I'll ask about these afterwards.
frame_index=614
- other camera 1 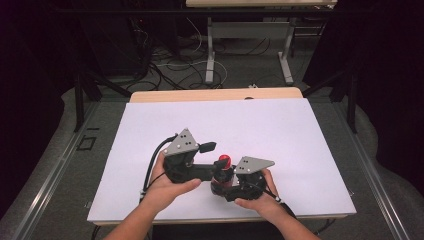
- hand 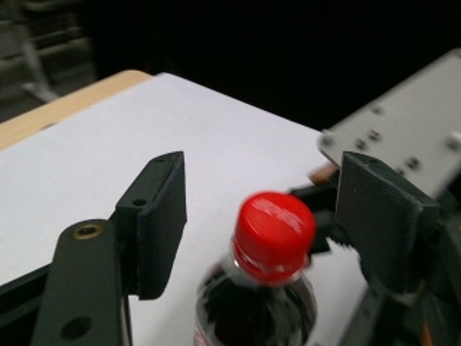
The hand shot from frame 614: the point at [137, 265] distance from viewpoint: 78 mm
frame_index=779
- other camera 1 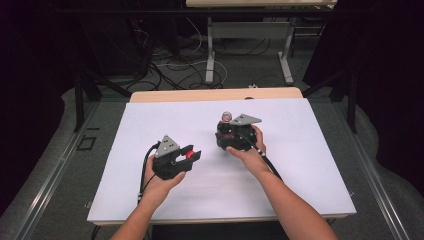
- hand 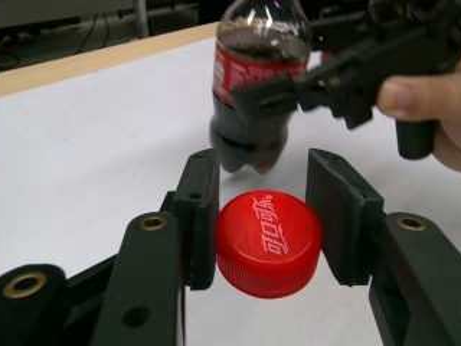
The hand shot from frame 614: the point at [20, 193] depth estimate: 390 mm
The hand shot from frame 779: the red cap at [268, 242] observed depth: 90 mm
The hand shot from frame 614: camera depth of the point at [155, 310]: 300 mm
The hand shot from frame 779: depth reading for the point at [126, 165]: 294 mm
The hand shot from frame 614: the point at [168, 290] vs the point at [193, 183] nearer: The point at [168, 290]
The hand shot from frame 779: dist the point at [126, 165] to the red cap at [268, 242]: 232 mm
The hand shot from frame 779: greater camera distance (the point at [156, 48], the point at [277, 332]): The point at [156, 48]
